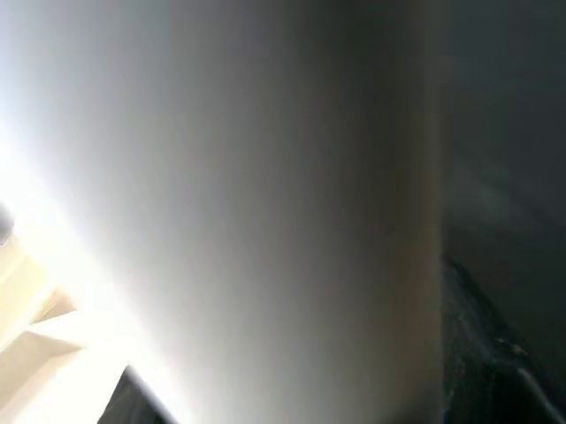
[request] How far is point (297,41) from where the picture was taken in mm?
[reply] I'd say 63 millimeters.
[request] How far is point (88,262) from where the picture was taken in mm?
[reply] I'd say 71 millimeters.
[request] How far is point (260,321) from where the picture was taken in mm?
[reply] I'd say 61 millimeters.
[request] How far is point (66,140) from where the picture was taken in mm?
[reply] I'd say 69 millimeters.
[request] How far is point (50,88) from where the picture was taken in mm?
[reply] I'd say 68 millimeters.
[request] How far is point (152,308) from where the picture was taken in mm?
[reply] I'd say 64 millimeters.
